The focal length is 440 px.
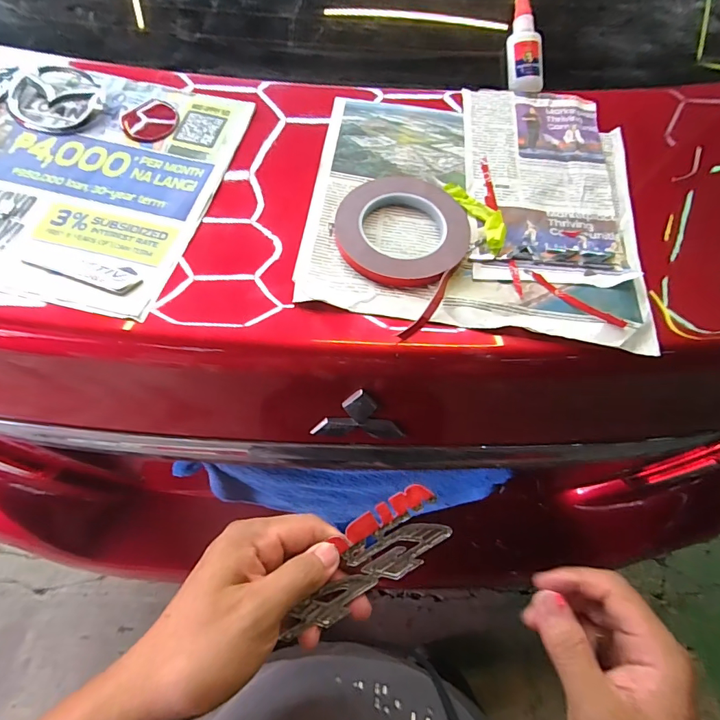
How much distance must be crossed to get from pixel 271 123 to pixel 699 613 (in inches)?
74.26

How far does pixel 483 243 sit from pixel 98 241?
35.5 cm

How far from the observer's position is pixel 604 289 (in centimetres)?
39.5

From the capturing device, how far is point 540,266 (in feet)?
1.336

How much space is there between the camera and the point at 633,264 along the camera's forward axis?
1.372 ft

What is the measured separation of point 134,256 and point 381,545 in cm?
32.2

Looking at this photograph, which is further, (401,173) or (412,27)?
(412,27)

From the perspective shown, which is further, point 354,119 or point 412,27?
point 412,27

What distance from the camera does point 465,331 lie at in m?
0.366

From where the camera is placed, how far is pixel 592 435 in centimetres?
53.3

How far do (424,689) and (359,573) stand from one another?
14.3cm

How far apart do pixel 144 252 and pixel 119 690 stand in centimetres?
32.5

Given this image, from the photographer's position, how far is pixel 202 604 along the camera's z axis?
233 mm

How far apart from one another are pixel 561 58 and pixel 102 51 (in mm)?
581

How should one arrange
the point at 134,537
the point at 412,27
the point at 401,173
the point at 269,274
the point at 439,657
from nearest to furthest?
the point at 269,274
the point at 401,173
the point at 412,27
the point at 134,537
the point at 439,657

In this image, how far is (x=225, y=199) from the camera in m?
0.425

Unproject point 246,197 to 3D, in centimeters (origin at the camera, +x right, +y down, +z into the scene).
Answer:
(-11.1, -15.9, 42.8)

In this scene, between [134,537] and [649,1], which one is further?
[134,537]

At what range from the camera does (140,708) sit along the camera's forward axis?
0.699ft

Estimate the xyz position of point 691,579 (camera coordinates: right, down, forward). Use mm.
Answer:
(1115, 737, 1468)

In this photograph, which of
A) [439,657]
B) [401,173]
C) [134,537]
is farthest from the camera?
[439,657]

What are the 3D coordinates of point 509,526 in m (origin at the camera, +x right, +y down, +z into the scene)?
(0.265, 0.297, 0.776)

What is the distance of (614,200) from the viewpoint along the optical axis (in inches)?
17.87
